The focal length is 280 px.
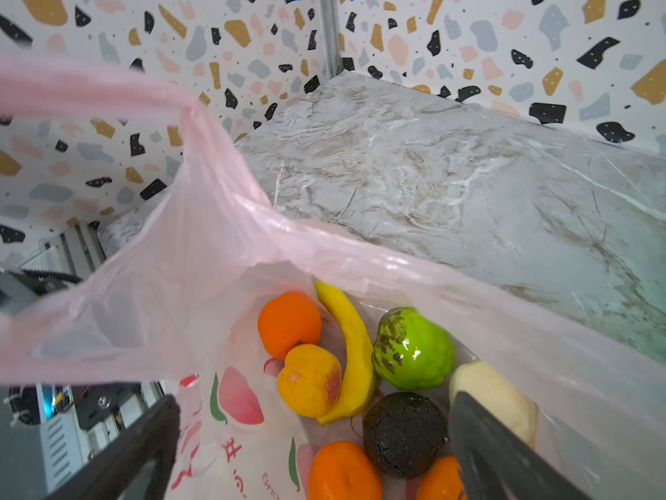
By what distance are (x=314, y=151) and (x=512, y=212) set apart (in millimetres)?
359

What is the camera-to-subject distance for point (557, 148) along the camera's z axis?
480 mm

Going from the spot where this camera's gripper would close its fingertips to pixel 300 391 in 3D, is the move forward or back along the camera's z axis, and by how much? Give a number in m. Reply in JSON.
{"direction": "forward", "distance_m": 0.169}

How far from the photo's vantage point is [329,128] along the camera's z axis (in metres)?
0.611

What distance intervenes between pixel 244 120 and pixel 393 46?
392 mm

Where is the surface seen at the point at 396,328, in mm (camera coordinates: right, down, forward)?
(61, 72, 277)

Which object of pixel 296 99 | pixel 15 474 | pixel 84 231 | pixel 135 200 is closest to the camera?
pixel 15 474

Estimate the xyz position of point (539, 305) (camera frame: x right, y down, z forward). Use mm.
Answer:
(236, 59, 338)

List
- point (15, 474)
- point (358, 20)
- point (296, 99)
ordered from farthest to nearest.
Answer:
1. point (296, 99)
2. point (358, 20)
3. point (15, 474)

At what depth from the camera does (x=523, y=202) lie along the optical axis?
42.6cm

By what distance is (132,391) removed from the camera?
336 mm

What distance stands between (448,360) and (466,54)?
22.17 inches

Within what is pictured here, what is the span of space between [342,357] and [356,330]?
4.0cm

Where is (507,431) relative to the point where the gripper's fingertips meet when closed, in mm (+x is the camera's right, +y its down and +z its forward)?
(53, -5, -17)

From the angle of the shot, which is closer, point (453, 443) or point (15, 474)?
point (453, 443)

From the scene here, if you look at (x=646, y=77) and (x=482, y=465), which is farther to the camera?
(x=646, y=77)

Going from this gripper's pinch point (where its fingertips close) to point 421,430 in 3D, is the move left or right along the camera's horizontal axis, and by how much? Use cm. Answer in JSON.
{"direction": "right", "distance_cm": 8.2}

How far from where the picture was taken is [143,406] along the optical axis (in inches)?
12.83

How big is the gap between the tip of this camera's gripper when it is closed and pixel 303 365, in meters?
0.188

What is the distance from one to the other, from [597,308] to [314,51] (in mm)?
774

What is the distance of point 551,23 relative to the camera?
1.509 ft

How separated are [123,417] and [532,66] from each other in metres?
0.795

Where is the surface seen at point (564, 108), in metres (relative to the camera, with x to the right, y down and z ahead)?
(0.401, -0.231, 0.513)

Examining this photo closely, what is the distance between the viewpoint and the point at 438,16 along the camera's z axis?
1.833 feet

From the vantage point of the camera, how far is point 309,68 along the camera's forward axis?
754mm

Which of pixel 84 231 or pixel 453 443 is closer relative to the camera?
pixel 453 443

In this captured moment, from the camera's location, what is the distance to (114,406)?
32.4 centimetres
